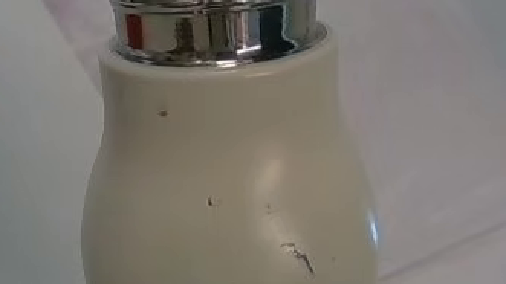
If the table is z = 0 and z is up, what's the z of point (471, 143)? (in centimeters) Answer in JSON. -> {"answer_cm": 24.0}
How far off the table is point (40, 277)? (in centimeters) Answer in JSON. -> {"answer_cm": 0.0}
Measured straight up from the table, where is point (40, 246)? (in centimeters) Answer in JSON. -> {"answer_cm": 0.0}
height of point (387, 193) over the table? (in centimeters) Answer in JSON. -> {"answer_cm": 15.9}
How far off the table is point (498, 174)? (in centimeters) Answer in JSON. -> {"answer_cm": 24.3}
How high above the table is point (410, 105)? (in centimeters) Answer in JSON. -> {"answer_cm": 21.8}
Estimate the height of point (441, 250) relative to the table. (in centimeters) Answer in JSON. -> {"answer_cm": 16.8}
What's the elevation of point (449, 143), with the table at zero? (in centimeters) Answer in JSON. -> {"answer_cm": 22.5}
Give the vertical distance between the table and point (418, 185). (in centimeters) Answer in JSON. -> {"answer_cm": 18.4}
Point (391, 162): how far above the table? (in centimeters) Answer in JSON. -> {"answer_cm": 17.7}
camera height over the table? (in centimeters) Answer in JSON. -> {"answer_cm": 20.9}
